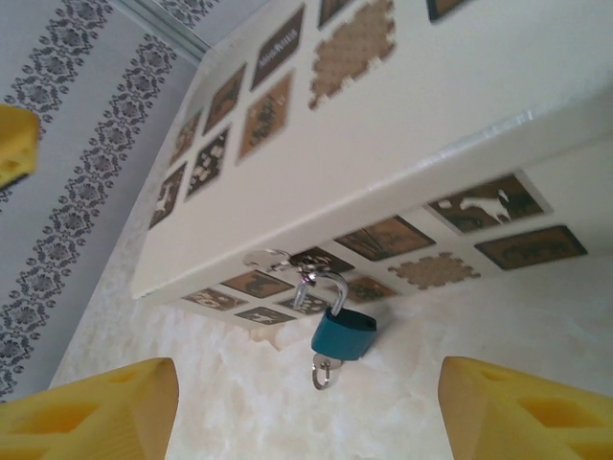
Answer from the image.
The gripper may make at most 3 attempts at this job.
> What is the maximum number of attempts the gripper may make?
The gripper may make at most 3 attempts.
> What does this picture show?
A close, tilted view shows a white box covered in dark and brown picture tiles, with a teal padlock at its edge and yellow gripper parts in the foreground.
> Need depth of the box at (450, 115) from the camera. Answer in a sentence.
The box at (450, 115) is at a depth of 9.1 centimeters.
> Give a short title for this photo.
Padlock on a decorated box
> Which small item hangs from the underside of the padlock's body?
Key
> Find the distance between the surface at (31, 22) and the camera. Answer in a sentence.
The distance from the camera to the surface at (31, 22) comes out to 63.1 centimeters.
